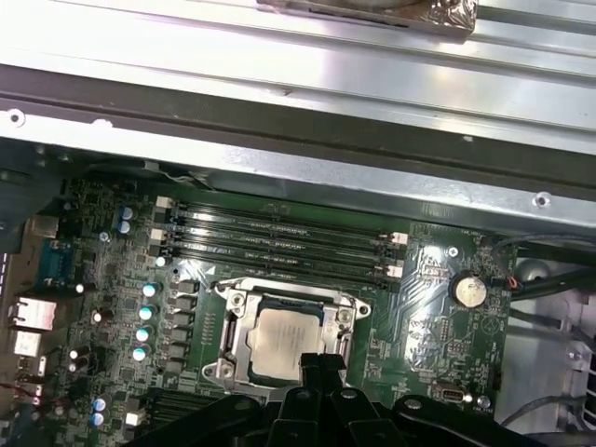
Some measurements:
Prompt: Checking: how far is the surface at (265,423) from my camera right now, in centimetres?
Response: around 10.8cm

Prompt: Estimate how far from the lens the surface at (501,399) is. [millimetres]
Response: around 254mm

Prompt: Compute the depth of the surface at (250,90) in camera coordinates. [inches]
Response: around 10.9in

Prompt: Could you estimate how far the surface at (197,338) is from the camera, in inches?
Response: around 9.6in

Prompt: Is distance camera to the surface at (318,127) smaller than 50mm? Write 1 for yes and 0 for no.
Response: 0

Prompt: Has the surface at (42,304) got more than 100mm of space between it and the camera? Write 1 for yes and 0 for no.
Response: 1

